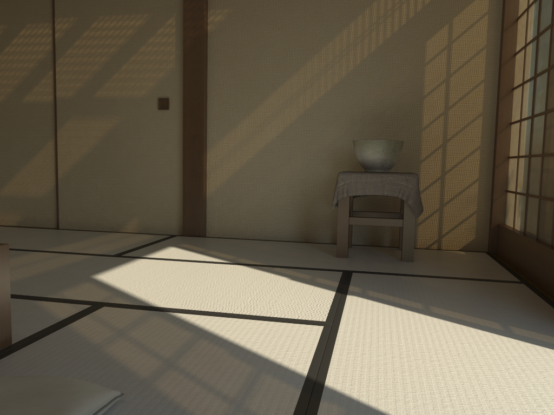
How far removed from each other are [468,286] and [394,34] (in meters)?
2.12

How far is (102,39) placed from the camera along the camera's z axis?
4.26m

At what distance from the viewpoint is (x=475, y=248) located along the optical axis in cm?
375

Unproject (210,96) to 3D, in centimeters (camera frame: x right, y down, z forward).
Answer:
(-57, -95, 409)

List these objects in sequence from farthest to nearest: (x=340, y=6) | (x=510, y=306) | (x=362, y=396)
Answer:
(x=340, y=6)
(x=510, y=306)
(x=362, y=396)

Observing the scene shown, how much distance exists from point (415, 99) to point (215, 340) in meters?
2.75

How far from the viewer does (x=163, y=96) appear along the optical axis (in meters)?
4.19

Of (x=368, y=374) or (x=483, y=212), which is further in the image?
(x=483, y=212)

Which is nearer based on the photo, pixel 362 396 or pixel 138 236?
pixel 362 396

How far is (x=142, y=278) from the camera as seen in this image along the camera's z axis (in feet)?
8.61

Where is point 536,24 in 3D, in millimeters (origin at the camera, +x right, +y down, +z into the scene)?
(1652, -1169, 3054)

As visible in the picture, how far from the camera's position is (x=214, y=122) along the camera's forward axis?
4.11m

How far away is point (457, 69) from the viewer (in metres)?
3.67

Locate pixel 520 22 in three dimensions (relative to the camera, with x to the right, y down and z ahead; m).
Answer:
(1.74, -1.32, 3.42)

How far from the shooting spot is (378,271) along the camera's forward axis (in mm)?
2908

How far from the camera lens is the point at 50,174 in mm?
4509

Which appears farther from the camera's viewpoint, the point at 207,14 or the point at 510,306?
the point at 207,14

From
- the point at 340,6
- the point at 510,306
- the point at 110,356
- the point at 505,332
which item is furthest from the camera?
the point at 340,6

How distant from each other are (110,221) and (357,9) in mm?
2818

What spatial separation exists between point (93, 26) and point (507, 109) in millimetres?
3529

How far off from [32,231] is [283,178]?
7.51ft

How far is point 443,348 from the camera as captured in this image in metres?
1.69

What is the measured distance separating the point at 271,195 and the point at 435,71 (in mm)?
1630
